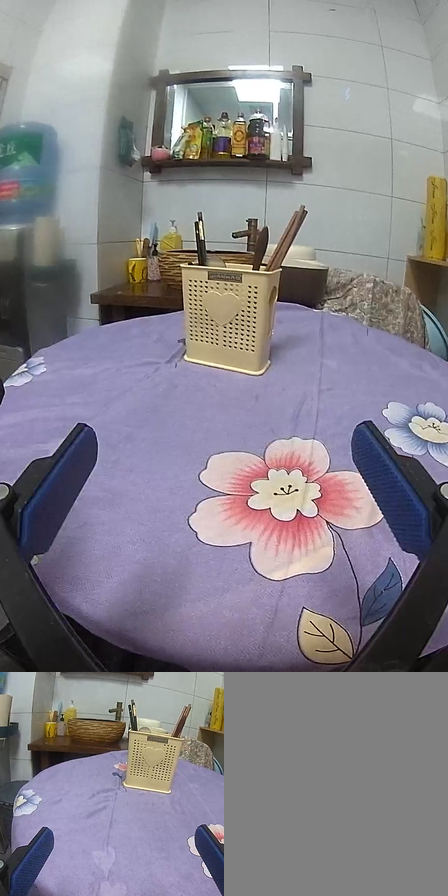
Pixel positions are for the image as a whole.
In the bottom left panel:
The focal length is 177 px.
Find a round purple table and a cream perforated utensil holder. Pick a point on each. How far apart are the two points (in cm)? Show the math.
Round purple table: at (138, 842), depth ≈ 27.5 cm
Cream perforated utensil holder: at (153, 761), depth ≈ 44.8 cm
Offset across the image ≈ 15.7 cm
Depth offset = 44.8 − 27.5 = 17.3 cm
Total distance = √(offset across the image² + depth offset²) = √(15.7² + 17.3²) = 23.4 cm
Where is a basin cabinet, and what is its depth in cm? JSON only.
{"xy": [78, 745], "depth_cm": 96.4}
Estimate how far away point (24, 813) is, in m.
0.30
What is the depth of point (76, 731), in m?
0.98
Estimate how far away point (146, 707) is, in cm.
135.0
